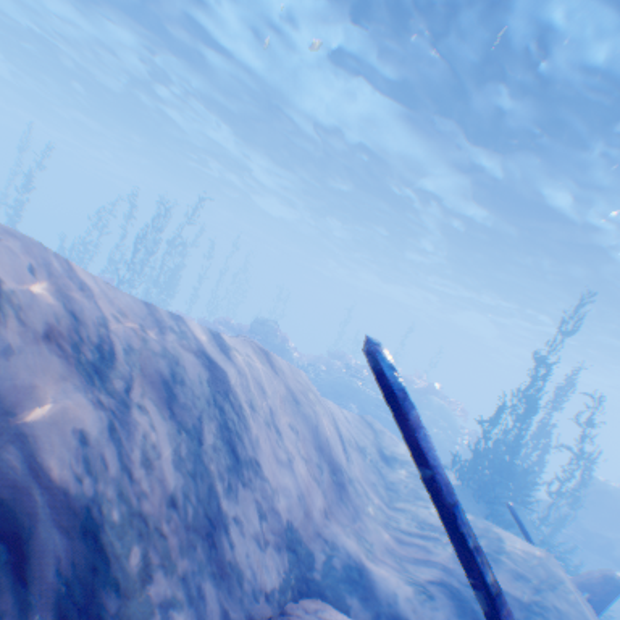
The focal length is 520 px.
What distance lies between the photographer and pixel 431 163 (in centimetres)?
2375

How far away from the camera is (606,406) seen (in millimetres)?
70556

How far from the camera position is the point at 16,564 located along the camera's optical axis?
112 inches

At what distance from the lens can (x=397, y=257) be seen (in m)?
43.5

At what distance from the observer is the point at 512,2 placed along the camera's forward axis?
44.2 ft

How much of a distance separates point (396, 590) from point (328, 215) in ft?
118

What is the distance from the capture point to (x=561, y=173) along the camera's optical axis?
19695 mm

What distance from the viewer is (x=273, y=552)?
5444 mm

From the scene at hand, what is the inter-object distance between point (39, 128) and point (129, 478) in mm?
73697

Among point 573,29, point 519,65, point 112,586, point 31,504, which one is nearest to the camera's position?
point 31,504

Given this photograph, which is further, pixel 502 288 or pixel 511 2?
pixel 502 288

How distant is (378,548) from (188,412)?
13.0 feet

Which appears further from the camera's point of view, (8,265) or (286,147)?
(286,147)

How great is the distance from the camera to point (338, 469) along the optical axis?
26.9ft

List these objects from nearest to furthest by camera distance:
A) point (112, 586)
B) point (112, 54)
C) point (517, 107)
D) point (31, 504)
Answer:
point (31, 504), point (112, 586), point (517, 107), point (112, 54)

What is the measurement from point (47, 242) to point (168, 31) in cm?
5627

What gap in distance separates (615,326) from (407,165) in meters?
19.0

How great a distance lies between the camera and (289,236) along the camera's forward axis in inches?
2265

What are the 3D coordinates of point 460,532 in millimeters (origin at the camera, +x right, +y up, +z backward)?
(1186, -1771, -3974)

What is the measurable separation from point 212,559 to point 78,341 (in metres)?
2.38

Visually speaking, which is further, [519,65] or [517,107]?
[517,107]

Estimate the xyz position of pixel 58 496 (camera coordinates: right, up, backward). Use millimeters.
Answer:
(-1742, -1295, -3313)

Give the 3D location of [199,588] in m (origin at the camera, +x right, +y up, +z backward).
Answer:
(-1.00, -2.52, -4.30)
